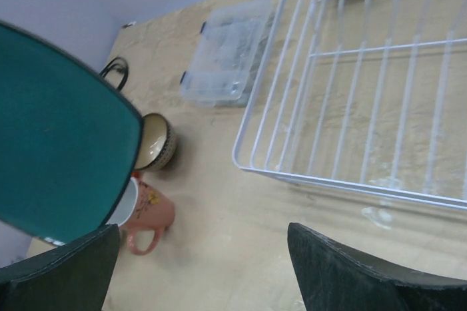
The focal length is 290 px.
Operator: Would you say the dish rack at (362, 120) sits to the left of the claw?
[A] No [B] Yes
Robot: [A]
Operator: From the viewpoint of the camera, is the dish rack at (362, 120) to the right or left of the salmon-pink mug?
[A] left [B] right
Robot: [B]
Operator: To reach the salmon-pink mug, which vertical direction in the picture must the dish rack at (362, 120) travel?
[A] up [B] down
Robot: [B]
